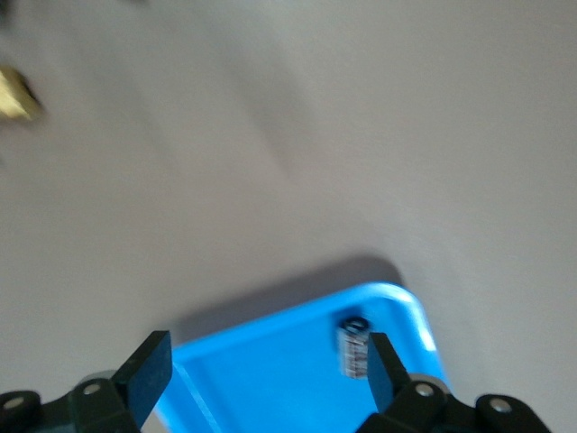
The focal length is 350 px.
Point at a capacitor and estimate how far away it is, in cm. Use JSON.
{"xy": [353, 347], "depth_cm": 30.0}
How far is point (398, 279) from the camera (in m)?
0.313
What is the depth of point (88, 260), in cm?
32.2
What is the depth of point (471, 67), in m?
0.259
